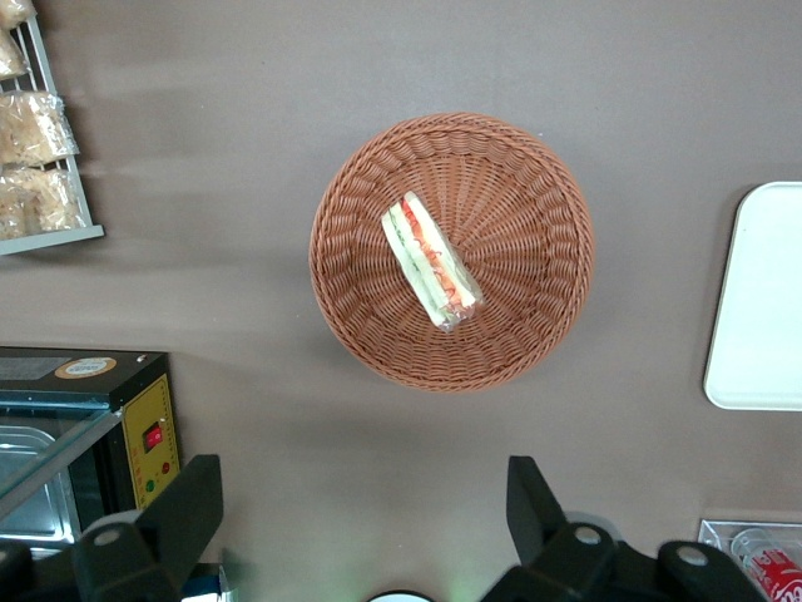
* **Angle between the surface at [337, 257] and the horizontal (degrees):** 58 deg
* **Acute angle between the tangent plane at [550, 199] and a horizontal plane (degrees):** 62 deg
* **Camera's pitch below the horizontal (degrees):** 74 deg
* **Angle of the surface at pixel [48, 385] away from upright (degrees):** 4 deg
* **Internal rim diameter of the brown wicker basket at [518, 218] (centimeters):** 27.4 centimeters
